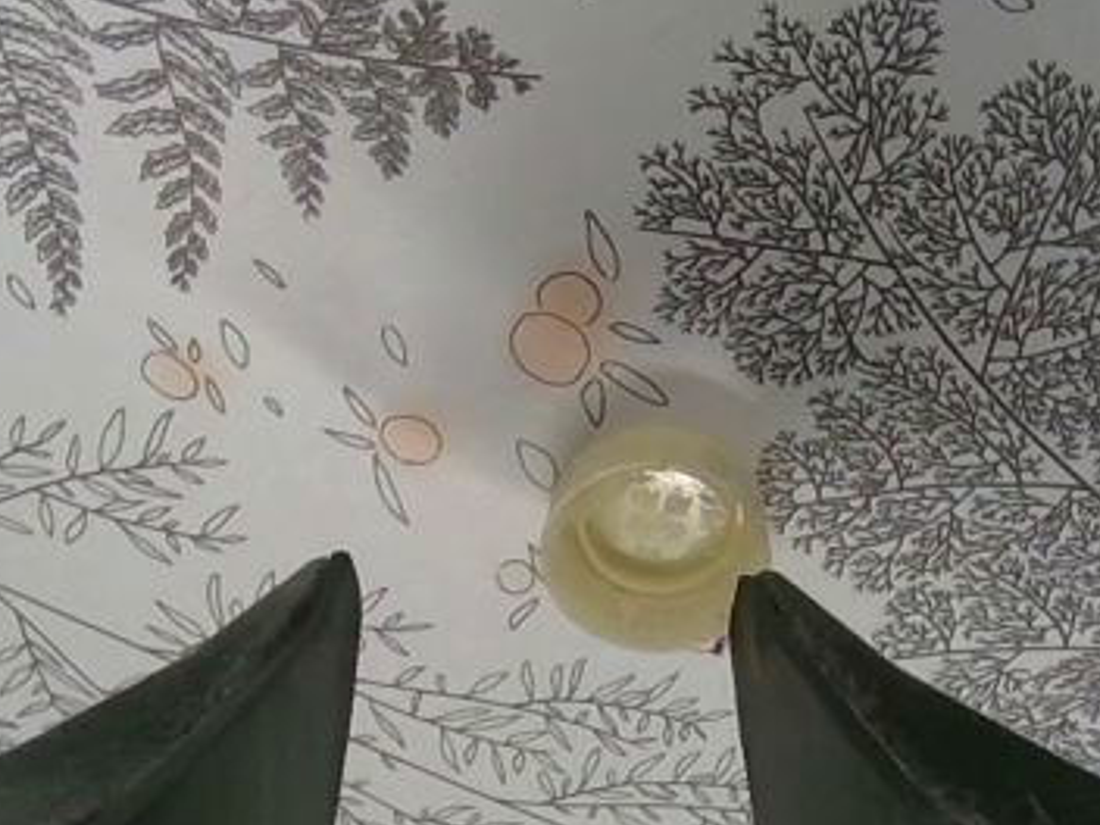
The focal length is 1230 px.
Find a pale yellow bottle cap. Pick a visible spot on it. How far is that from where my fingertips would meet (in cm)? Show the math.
Where the fingertips would meet: pixel (541, 588), depth ≈ 14.9 cm
Pale yellow bottle cap: pixel (657, 514), depth ≈ 16.6 cm
Forward = object depth - fingertip depth = 16.6 - 14.9 = 1.7 cm
Right of the fingertips ≈ 1.5 cm
Down from the fingertips ≈ -0.8 cm
Distance = sqrt(forward^2 + right^2 + down^2) = sqrt(1.7^2 + 1.5^2 + (-0.8)^2) = 2.4 cm
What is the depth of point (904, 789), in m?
0.081
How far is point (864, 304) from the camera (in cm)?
15.4
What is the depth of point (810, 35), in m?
0.138
